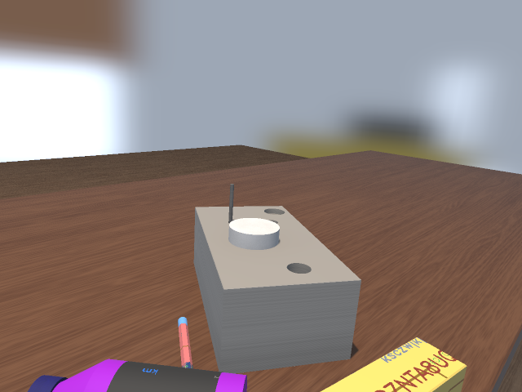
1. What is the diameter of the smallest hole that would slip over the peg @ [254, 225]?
5.0 centimeters
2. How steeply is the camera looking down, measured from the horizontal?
15 degrees
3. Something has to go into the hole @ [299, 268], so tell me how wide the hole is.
2.1 centimeters
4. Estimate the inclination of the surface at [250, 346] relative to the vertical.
0 degrees
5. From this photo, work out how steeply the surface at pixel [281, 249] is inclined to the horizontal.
0 degrees
